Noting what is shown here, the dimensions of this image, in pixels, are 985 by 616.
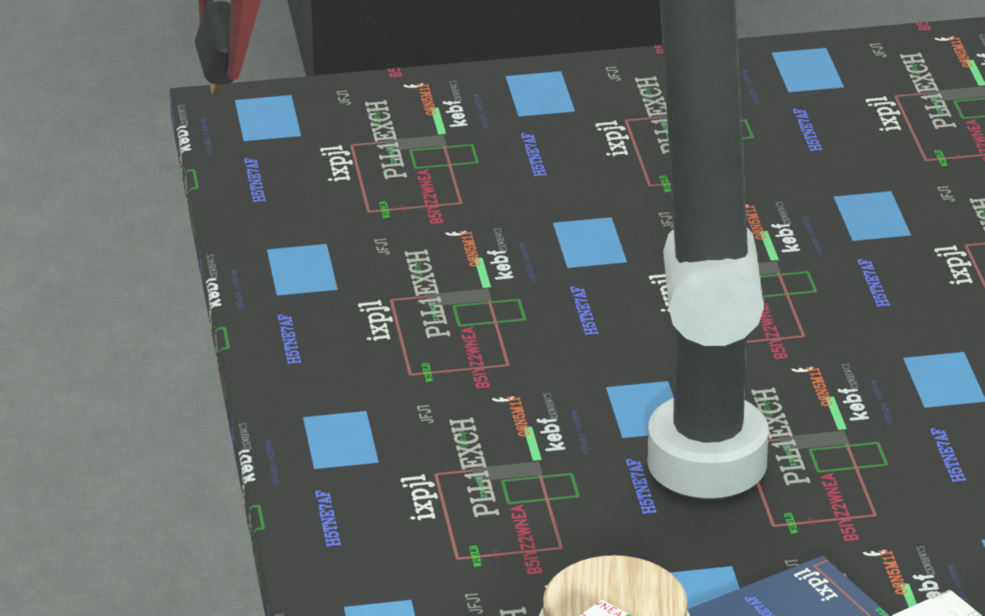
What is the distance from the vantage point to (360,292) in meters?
2.753

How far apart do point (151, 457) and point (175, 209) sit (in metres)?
0.462

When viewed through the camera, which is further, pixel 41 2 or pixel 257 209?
pixel 41 2

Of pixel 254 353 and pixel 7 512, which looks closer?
pixel 254 353

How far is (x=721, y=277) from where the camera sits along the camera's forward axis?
247.0 cm

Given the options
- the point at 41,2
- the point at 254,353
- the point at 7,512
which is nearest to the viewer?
the point at 254,353

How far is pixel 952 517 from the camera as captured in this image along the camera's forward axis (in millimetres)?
2544

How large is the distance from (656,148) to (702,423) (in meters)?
0.404

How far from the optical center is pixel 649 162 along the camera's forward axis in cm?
288.6

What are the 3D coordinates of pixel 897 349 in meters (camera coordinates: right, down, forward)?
(0.267, 0.028, 2.695)

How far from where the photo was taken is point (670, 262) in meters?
2.502

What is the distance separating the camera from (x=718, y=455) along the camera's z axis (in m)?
2.541

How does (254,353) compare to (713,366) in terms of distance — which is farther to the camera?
(254,353)

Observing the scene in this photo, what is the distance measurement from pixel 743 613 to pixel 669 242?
10.62 inches

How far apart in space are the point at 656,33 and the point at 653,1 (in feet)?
0.139

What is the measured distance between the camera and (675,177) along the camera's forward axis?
2.454 meters

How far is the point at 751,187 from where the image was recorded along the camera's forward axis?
2859 mm

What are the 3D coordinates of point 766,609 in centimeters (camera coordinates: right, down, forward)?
(15.8, 17.4, 236.5)

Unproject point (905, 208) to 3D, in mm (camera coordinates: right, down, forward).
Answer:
(286, -69, 2836)

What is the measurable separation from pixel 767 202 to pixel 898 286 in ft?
0.437

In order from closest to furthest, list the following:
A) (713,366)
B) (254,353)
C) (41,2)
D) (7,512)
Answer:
1. (713,366)
2. (254,353)
3. (7,512)
4. (41,2)

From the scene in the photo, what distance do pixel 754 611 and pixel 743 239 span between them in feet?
0.807

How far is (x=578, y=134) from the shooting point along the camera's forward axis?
9.573ft
